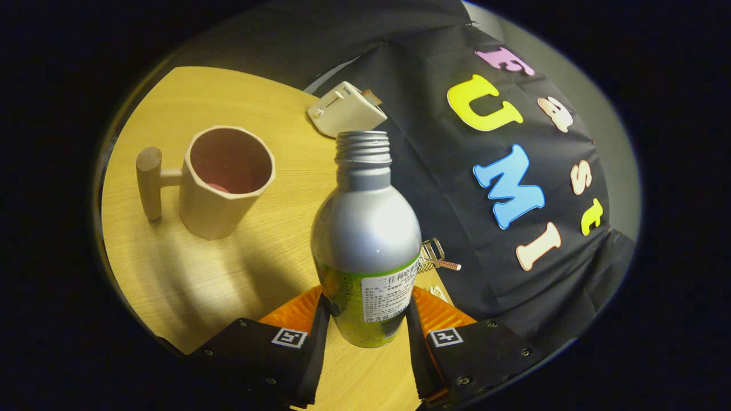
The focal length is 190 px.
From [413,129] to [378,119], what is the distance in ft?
0.71

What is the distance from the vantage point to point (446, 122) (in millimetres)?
629

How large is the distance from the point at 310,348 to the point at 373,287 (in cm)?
4.9

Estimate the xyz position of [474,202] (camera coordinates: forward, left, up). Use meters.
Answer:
(0.645, -0.404, 0.045)

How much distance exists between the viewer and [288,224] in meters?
0.27

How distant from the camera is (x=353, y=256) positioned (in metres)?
0.08

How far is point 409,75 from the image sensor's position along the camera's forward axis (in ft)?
2.06

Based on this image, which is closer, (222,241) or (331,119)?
(222,241)

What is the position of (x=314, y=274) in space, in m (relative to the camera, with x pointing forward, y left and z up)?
(0.253, 0.082, -0.104)

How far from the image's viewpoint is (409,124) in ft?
2.28

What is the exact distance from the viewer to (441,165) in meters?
0.68

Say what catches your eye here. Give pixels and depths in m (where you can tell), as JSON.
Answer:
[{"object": "silver aluminium bottle", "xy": [365, 240], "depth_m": 0.079}, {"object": "wooden table", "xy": [188, 279]}, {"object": "striped handle", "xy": [435, 258]}, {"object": "small white toaster", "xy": [344, 108], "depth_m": 0.429}, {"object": "beige faceted cup", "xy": [225, 180], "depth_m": 0.190}]

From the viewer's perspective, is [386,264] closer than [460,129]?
Yes

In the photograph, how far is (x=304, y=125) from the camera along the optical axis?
46.4cm

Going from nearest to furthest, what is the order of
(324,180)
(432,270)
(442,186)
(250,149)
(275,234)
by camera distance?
(250,149), (275,234), (324,180), (432,270), (442,186)

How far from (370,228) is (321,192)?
12.57 inches

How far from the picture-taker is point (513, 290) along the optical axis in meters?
0.57

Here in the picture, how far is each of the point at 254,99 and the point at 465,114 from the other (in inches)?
29.57
